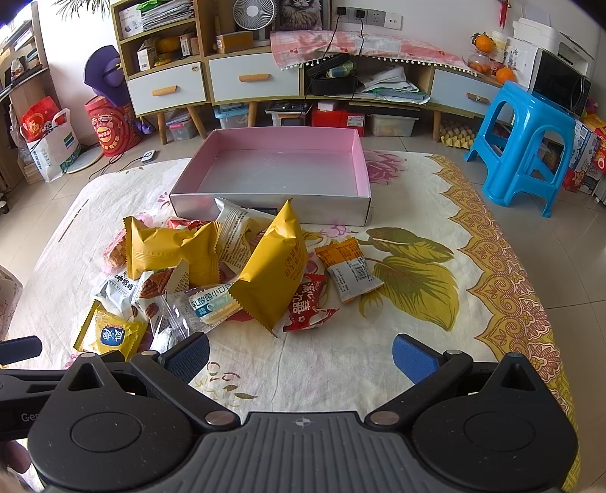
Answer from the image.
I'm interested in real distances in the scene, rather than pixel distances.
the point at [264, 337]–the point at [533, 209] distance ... 125.9 cm
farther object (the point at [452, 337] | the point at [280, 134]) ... the point at [280, 134]
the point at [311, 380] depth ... 23.1 cm
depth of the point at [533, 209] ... 90.2 cm
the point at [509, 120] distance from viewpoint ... 96.4 cm
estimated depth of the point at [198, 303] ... 23.8 cm
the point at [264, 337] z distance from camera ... 25.7 cm
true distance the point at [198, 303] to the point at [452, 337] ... 24.8 cm
